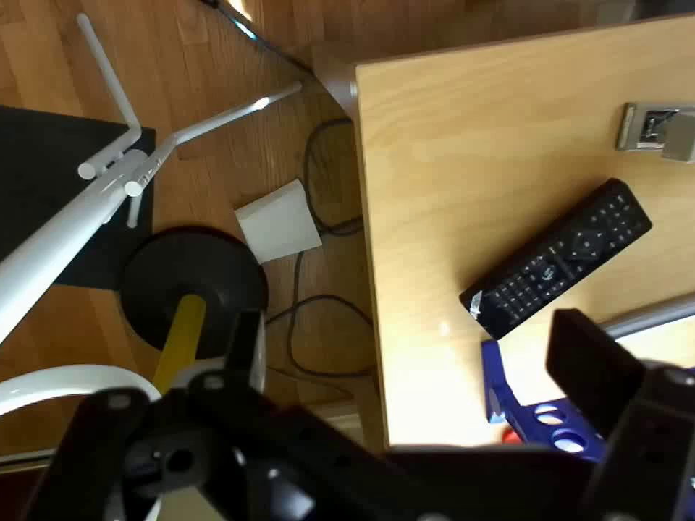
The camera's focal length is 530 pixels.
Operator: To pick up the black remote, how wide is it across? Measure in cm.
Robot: ~5.6 cm
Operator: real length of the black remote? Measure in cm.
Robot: ~16.4 cm
